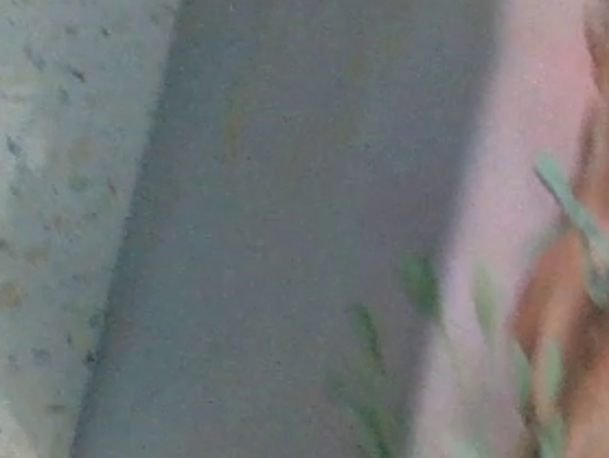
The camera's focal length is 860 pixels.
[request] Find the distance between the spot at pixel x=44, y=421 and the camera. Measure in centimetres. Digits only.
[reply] 14.3
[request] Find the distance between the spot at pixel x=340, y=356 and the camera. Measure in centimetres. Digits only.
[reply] 8.6
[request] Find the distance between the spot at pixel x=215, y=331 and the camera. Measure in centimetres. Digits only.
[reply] 11.0
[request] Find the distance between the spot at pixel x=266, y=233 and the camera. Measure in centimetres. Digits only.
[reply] 10.5
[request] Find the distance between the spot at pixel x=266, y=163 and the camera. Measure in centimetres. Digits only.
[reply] 11.0
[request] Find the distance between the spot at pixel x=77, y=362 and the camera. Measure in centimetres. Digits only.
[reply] 14.7
